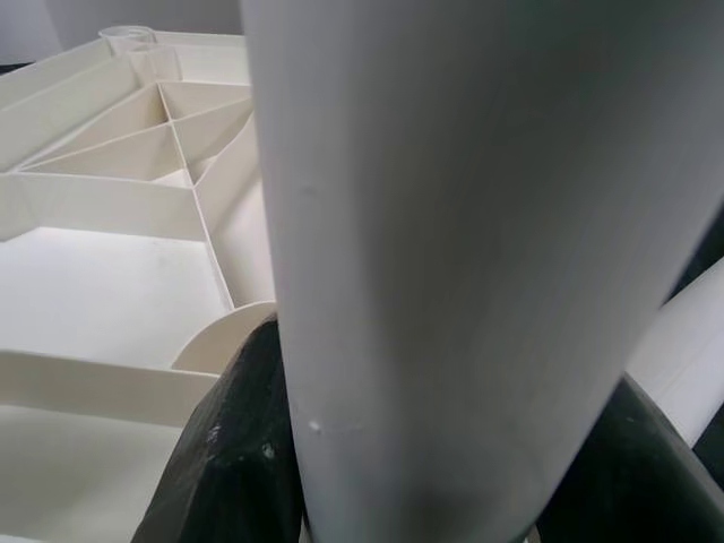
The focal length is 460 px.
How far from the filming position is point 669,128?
4.4 centimetres

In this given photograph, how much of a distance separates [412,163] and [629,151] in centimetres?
2.1

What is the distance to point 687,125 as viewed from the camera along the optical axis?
45mm

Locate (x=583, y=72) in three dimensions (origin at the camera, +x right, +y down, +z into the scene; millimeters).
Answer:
(20, -17, 41)

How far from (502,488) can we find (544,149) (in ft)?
0.130

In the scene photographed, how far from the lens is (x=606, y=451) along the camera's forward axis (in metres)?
0.057

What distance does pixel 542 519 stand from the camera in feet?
0.202

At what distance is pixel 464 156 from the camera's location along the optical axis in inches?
1.73

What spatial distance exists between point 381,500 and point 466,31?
2.07 inches

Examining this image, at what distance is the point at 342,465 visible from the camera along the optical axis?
0.056m

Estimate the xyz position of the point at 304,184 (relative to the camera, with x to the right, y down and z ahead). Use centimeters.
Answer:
(-0.6, -0.9, 5.1)

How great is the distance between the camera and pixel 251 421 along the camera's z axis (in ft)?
0.186

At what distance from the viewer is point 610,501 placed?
0.057 m

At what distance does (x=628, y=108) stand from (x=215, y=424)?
0.058m

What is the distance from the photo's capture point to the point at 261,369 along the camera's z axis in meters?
0.063

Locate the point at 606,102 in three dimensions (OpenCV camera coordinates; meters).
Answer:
(0.023, -0.015, 0.042)

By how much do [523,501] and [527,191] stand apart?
3.9 centimetres

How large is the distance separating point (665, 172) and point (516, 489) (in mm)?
40
